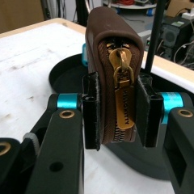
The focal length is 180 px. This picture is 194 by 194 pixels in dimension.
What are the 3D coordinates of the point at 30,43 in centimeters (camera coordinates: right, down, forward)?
(-18.4, -14.8, 48.7)

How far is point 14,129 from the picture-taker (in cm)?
26.4

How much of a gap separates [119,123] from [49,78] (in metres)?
0.229

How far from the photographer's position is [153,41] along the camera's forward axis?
10.29 inches

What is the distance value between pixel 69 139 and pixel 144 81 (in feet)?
0.196

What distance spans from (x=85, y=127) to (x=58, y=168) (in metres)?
0.037

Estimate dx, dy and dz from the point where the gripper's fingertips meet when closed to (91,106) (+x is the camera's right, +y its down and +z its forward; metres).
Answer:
(-0.015, -0.004, -0.027)

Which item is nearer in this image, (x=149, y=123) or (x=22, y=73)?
(x=149, y=123)

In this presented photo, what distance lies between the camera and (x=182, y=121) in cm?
7.0

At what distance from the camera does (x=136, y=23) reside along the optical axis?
243.9cm

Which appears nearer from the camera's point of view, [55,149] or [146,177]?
[55,149]

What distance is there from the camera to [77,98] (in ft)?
0.299

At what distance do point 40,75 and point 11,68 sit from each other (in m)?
0.077

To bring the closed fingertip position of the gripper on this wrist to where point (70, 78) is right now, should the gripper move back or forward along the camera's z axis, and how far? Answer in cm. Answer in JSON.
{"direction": "forward", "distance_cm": 24.3}

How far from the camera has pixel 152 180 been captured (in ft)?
0.662

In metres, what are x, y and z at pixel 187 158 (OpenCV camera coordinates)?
(0.032, 0.021, 0.060)

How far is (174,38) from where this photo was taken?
1371mm

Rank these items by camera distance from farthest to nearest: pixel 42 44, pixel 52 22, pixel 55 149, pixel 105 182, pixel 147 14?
pixel 147 14
pixel 52 22
pixel 42 44
pixel 105 182
pixel 55 149

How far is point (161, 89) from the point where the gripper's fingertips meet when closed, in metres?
0.224

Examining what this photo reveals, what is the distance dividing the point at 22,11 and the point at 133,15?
5.662ft

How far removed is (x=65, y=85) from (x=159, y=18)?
0.652 ft

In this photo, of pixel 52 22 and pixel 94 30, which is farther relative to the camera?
pixel 52 22

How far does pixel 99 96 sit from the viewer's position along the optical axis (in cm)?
9.1

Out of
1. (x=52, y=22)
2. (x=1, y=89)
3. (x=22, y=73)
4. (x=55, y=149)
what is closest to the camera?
(x=55, y=149)

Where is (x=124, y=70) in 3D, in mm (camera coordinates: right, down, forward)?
(16, -15, 102)

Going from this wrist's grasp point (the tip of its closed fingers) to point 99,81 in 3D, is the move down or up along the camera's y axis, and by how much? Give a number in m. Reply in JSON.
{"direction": "up", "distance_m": 0.017}

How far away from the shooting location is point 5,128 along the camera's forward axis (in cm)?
26.5
